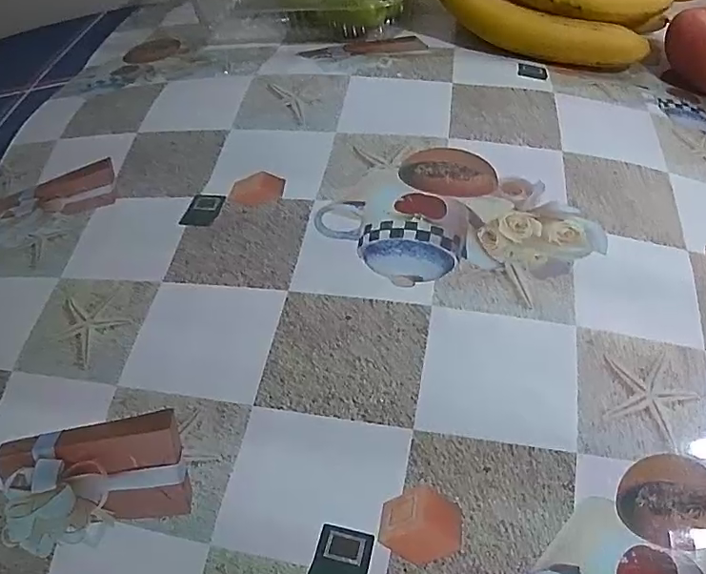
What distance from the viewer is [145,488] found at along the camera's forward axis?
211 mm

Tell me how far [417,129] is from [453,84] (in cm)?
5.6

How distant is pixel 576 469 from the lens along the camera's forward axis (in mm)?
206

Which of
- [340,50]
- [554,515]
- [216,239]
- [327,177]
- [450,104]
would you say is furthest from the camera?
[340,50]

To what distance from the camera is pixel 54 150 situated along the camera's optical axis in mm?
369

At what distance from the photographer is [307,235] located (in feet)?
0.958

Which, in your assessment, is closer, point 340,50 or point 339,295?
point 339,295

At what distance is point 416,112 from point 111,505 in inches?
10.92

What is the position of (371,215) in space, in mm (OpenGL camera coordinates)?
(10, 36, -296)

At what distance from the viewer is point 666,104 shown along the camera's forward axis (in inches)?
13.88

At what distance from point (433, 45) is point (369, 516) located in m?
0.342

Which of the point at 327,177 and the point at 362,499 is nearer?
the point at 362,499

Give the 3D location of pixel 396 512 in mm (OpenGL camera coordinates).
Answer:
(17, -80, -200)

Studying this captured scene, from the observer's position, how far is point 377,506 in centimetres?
20.2

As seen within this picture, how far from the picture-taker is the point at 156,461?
0.720 feet

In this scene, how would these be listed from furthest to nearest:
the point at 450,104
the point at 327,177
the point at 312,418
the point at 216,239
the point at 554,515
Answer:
1. the point at 450,104
2. the point at 327,177
3. the point at 216,239
4. the point at 312,418
5. the point at 554,515

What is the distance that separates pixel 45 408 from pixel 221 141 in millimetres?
192

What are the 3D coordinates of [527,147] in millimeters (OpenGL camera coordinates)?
(101, 83, -324)

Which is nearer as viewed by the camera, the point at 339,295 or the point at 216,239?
the point at 339,295

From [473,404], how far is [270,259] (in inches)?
4.75

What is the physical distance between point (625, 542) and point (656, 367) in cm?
8.1

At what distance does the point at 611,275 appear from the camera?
0.264 meters

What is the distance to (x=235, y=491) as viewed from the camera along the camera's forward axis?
209 mm
